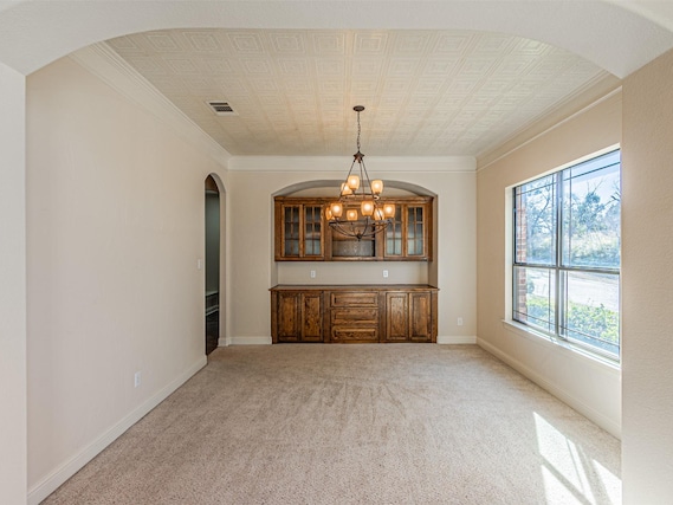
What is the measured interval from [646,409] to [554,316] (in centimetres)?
263

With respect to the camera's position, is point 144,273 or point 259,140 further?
point 259,140

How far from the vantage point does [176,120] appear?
401cm

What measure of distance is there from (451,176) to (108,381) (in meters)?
5.09

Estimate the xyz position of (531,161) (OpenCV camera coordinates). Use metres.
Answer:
(2.14, -1.00, 4.22)

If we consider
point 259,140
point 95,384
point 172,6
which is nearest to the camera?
point 172,6

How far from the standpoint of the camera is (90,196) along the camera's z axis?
2.71 meters

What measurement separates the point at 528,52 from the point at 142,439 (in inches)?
160

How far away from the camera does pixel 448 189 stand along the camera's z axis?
19.6 feet

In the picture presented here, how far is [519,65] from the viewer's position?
119 inches

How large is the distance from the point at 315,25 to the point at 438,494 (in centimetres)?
256

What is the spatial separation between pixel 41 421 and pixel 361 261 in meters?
4.88

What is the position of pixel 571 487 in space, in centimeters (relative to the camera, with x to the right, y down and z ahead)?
(142, 142, 233)

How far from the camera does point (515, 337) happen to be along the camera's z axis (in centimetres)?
466

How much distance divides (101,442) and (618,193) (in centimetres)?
433

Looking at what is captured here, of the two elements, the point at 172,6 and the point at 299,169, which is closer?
the point at 172,6

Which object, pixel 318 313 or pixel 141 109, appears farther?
pixel 318 313

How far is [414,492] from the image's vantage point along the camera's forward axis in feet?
7.49

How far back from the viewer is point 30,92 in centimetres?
219

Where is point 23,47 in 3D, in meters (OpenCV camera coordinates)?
(-1.26, -0.82, 1.58)

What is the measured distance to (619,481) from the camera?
2359 millimetres

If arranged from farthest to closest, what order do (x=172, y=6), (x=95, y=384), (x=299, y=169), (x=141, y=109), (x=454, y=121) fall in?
(x=299, y=169)
(x=454, y=121)
(x=141, y=109)
(x=95, y=384)
(x=172, y=6)

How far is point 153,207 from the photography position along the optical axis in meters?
3.57
